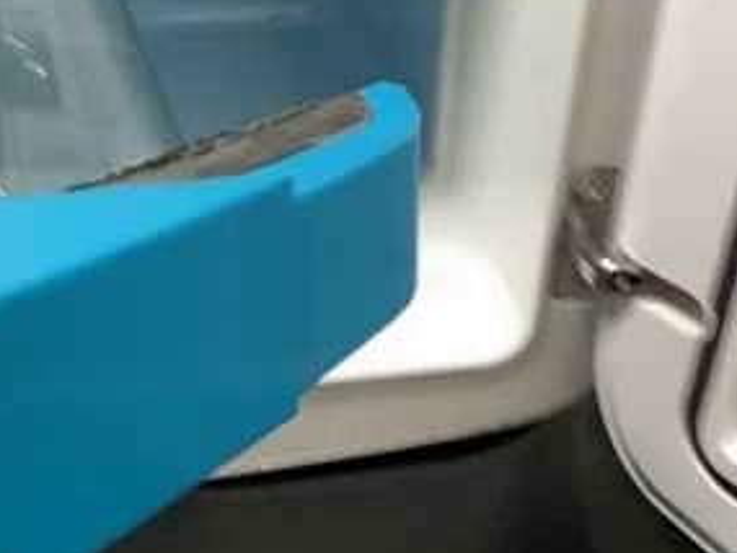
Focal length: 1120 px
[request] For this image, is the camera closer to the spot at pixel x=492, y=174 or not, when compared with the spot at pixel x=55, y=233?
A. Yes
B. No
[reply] B. No
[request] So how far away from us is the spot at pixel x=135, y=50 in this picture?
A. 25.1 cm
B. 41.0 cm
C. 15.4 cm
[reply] A. 25.1 cm
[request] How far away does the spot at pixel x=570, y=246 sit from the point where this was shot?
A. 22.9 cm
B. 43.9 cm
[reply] A. 22.9 cm
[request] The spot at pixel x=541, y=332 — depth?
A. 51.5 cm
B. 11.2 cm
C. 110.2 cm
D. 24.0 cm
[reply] D. 24.0 cm
